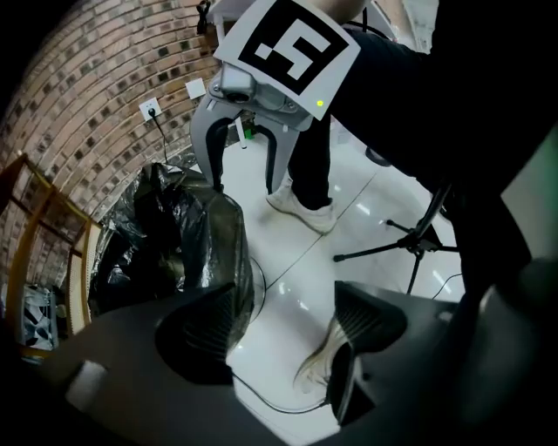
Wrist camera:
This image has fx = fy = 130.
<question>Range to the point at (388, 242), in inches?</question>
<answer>Maybe 15.2 in.</answer>
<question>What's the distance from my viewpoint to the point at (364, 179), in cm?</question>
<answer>The depth is 54.4 cm.</answer>
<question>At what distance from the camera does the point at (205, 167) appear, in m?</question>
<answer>It's 0.134 m away.</answer>
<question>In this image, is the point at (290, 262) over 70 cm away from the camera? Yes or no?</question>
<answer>No.</answer>
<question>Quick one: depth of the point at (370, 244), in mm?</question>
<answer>Somewhere near 388 mm.</answer>
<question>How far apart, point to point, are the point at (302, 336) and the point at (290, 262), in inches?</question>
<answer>About 8.1 in.</answer>
